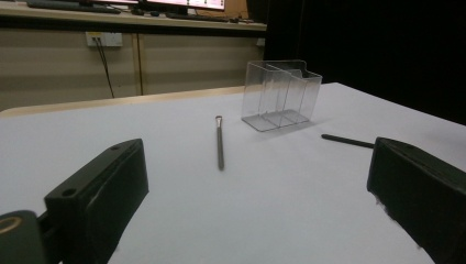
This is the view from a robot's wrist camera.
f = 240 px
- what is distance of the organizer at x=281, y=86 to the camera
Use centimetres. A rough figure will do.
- 36 cm
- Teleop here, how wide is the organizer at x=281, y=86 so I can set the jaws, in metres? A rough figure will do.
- 0.13 m
